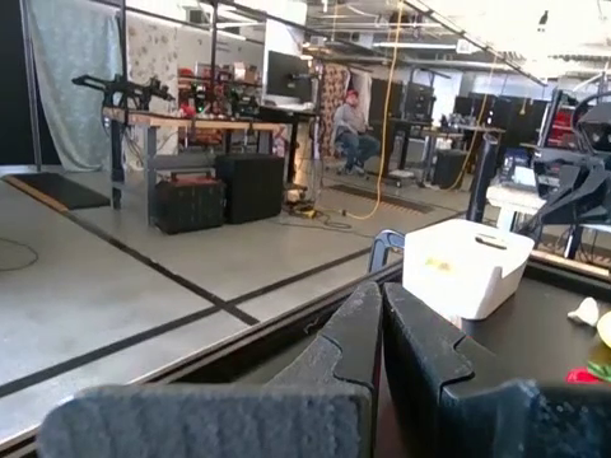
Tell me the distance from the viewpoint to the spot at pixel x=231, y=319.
It's roughly 7.1 ft from the lens.
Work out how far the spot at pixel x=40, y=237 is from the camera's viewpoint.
About 9.8 ft.
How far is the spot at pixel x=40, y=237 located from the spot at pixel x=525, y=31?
The distance is about 17.1 ft.
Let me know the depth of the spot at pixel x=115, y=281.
That's 8.1 ft.
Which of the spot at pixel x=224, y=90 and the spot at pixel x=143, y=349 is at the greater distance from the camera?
the spot at pixel x=224, y=90
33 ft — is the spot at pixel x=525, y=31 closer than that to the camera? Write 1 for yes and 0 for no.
1
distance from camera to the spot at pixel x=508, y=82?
About 16.0 ft from the camera.
